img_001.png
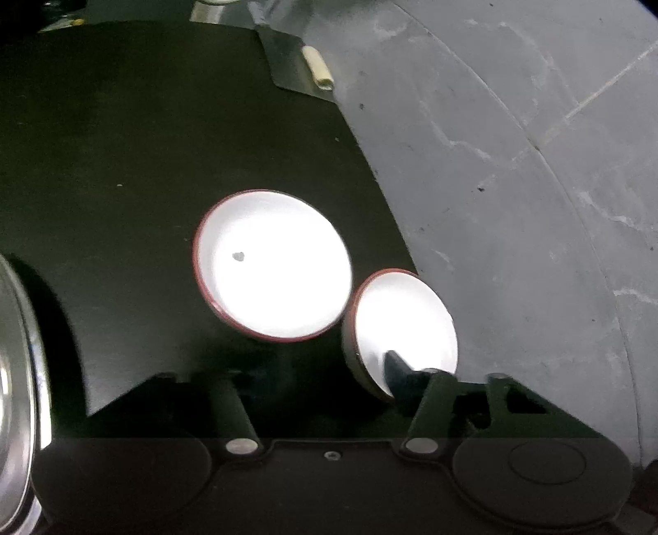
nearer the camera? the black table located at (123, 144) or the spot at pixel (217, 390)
the spot at pixel (217, 390)
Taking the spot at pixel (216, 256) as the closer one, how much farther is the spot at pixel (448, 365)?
~35 millimeters
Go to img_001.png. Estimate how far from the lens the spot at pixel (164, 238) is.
~169 millimeters
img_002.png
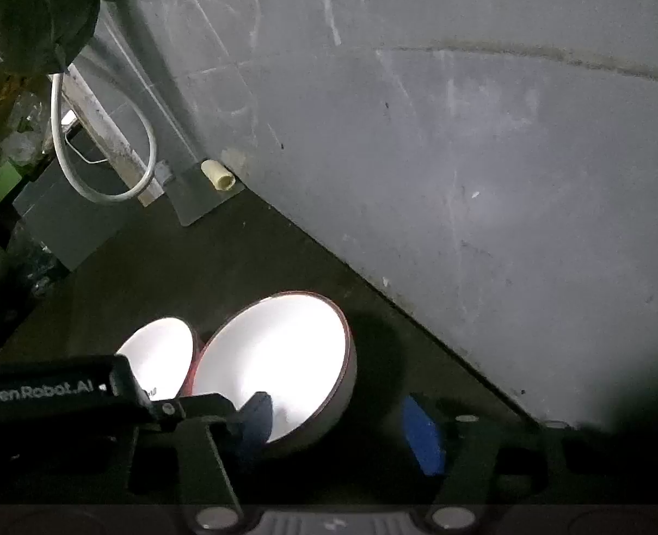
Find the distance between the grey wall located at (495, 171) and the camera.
~77 millimeters
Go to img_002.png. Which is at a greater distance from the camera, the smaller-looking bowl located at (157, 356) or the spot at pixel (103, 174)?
the spot at pixel (103, 174)
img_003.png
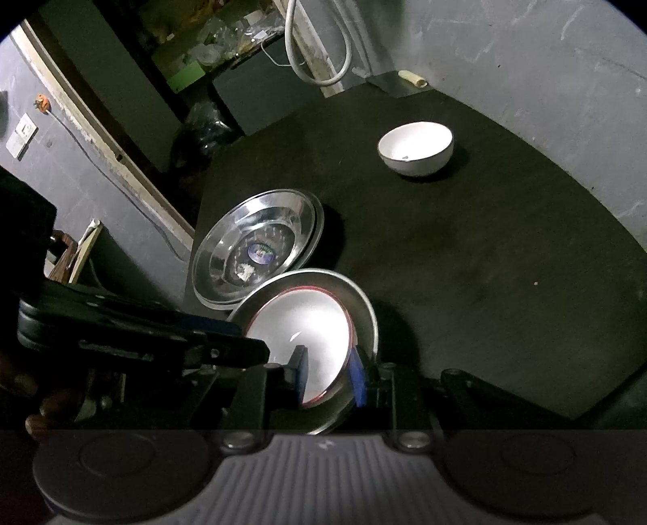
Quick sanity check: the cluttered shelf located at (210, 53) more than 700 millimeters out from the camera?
yes
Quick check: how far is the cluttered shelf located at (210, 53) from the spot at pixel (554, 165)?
~1996 millimeters
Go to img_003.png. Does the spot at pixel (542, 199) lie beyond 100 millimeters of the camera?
yes
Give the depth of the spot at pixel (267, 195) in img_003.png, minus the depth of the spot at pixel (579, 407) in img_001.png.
205 millimeters
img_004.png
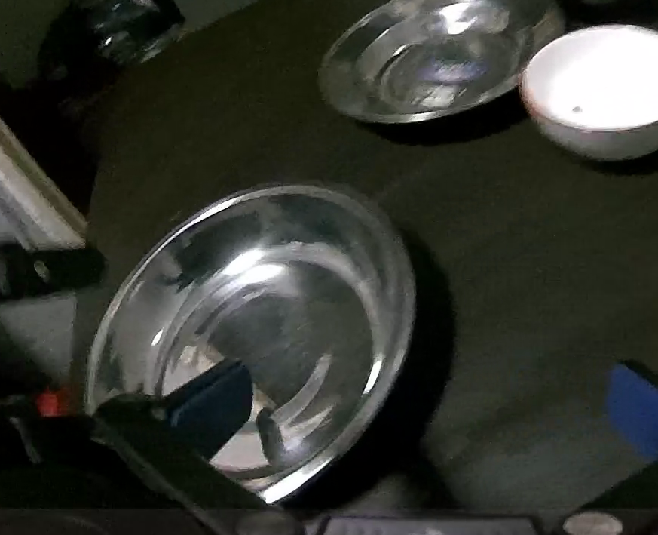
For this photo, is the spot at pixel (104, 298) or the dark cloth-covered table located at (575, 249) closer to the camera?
the dark cloth-covered table located at (575, 249)
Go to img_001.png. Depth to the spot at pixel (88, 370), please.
~120 millimeters
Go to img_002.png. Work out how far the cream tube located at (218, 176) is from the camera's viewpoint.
~420 millimeters
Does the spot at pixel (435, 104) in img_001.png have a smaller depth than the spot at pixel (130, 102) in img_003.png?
yes
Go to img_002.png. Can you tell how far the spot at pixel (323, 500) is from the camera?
~151 millimeters
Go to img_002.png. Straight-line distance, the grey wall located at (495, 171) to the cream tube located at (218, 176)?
~384 millimeters
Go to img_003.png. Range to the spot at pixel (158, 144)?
~1510 millimeters
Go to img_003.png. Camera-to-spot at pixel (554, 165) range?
~245 millimeters
